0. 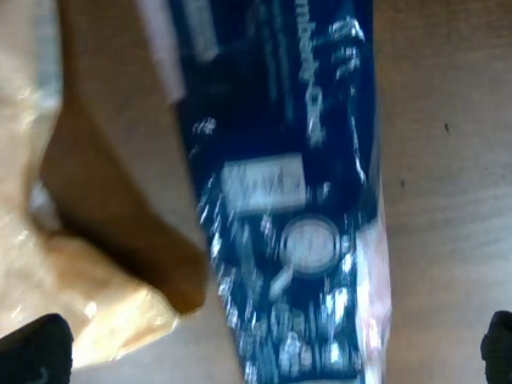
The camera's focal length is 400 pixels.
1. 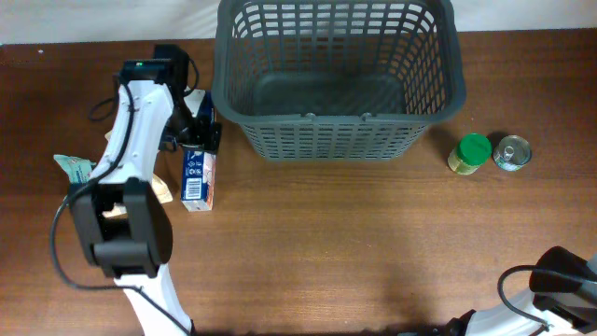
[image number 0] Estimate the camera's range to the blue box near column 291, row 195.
11.0 cm
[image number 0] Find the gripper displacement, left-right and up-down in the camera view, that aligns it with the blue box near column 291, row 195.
right: 0.1 cm; up: 2.4 cm
